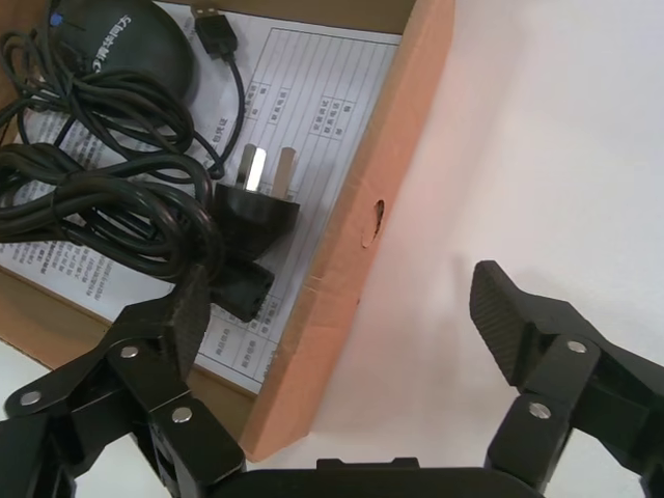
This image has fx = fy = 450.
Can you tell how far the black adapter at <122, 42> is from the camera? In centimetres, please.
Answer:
18.4
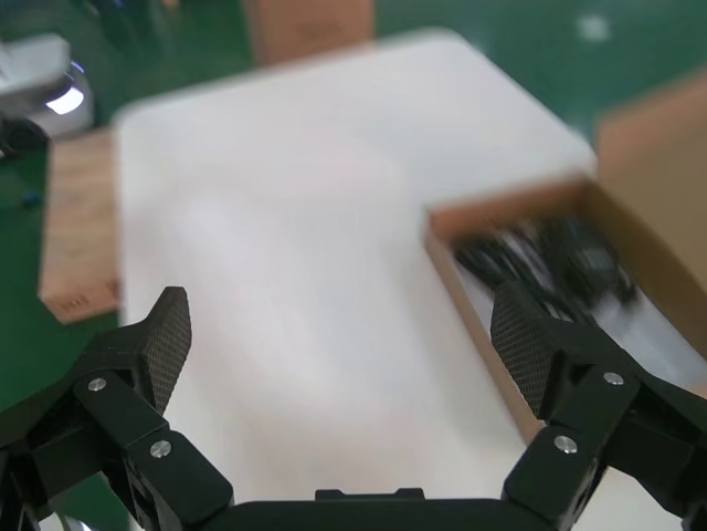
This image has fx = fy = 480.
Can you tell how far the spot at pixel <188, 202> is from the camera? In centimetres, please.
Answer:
58.0
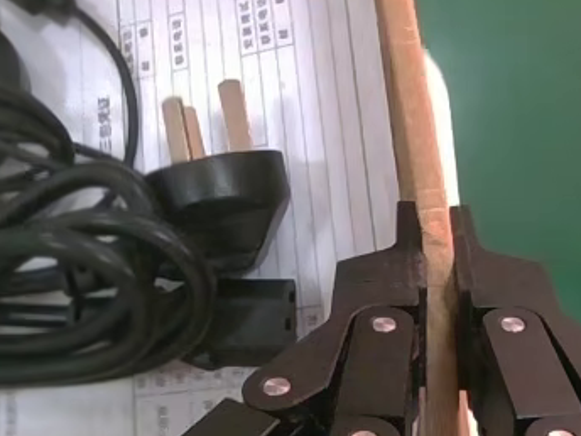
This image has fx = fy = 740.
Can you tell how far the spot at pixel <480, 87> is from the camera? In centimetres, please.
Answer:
107.0
